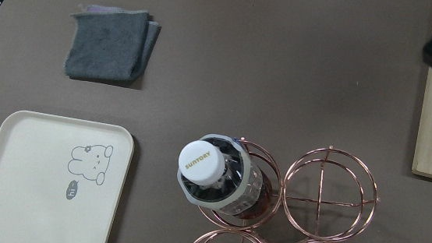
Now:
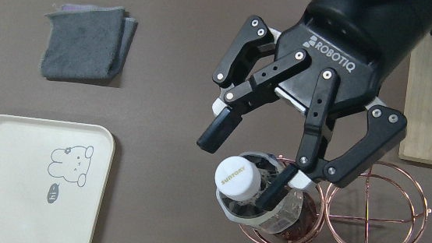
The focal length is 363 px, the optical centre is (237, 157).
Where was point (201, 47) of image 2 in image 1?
[222, 54]
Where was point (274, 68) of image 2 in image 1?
moved
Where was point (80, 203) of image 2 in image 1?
[98, 201]
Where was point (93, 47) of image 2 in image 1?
[116, 48]
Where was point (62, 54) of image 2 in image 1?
[86, 55]
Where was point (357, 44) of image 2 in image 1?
moved
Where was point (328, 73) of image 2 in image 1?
moved
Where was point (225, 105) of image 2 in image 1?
moved
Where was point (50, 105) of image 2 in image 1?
[72, 103]
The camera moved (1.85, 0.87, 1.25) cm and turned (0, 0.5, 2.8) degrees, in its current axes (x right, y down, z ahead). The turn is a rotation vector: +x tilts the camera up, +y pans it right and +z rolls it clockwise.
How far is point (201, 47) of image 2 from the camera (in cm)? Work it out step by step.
Same point in image 1: (222, 54)
Lens distortion: small
Without the rotation = (222, 54) rotated by (0, -0.5, -2.8) degrees = (214, 55)
Disparity in x = 214 − 201 = 13 px
Pixels from centre = 214 − 237 = -23 px
Depth = (focal length × move right − pixels from centre × move ahead) ÷ disparity = (363 × 1.85 − (-23) × 1.25) ÷ 13 = (671.55 − (-28.75)) ÷ 13 = 700.3 ÷ 13 = 53.9 cm
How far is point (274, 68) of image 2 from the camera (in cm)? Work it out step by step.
Same point in image 1: it moved, so can't triangulate
Depth by eye ≈ 24.2 cm
